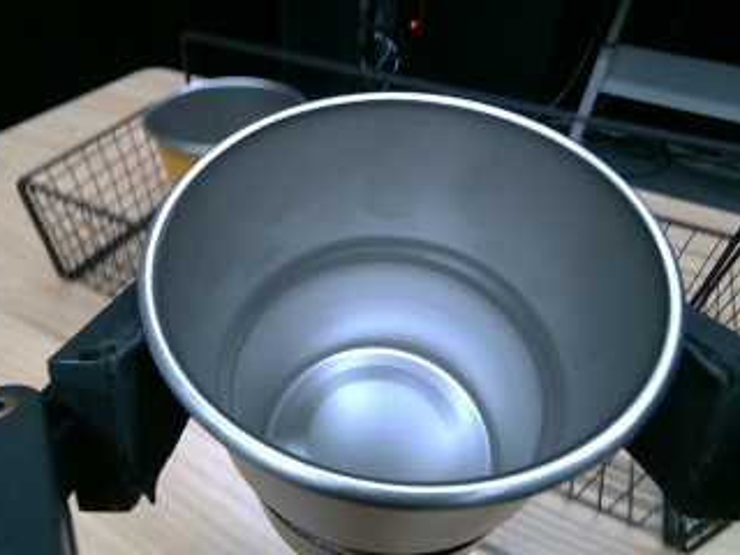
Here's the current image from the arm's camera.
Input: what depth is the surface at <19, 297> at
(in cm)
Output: About 30.7cm from the camera.
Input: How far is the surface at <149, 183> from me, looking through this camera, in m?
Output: Depth: 0.408m.
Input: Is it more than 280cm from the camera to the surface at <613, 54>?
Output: no
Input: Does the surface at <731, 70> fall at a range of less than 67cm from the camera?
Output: no
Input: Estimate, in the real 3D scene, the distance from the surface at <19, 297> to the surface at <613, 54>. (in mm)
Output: Around 1717mm.
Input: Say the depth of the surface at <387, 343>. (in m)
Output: Somewhere near 0.126m.
